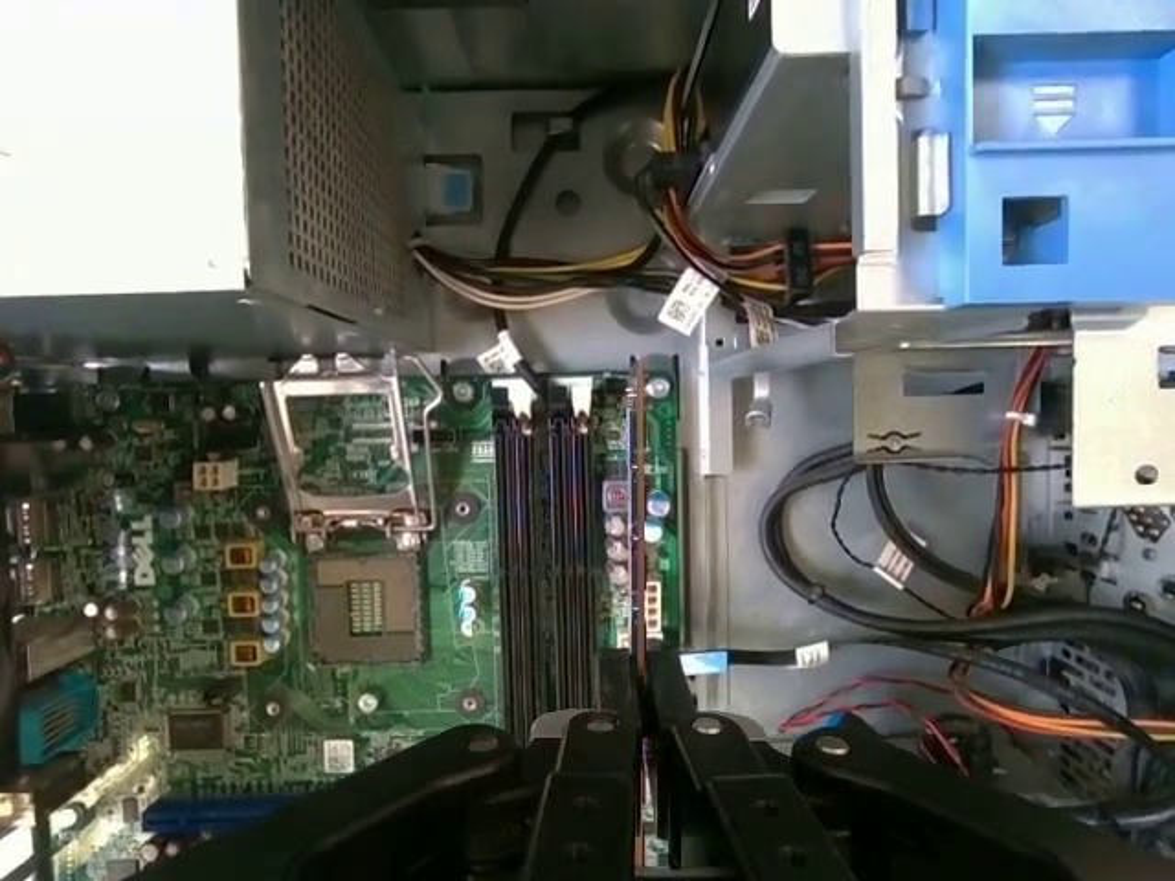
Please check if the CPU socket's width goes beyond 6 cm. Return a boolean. false
